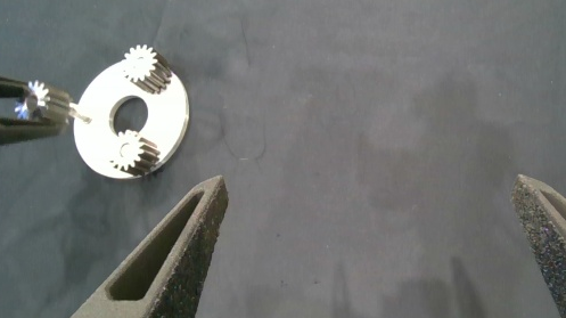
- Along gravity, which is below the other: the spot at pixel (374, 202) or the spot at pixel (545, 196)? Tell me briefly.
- It's the spot at pixel (374, 202).
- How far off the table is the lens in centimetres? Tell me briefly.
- The camera is at 34.7 cm.
